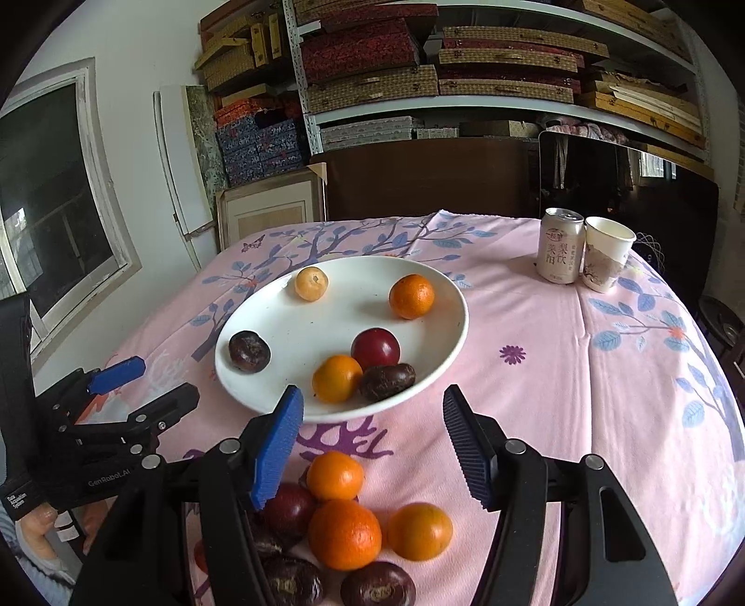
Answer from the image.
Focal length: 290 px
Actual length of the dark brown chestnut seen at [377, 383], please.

40 mm

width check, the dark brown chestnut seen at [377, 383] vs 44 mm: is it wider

No

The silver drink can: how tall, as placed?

83 mm

